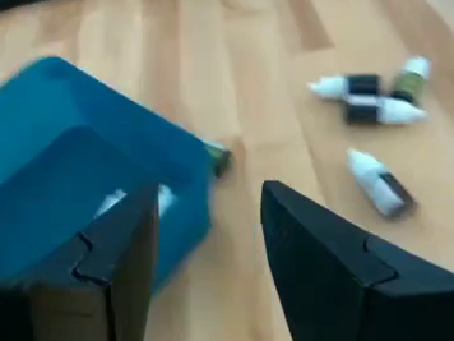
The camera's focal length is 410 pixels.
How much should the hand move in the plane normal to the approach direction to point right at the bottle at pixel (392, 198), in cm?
11.0cm right, 5.8cm down.
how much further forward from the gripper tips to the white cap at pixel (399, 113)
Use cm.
16.2cm.
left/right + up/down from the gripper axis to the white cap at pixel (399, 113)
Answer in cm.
13.7cm right, 2.6cm down.
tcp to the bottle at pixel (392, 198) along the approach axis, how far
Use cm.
10.6cm.
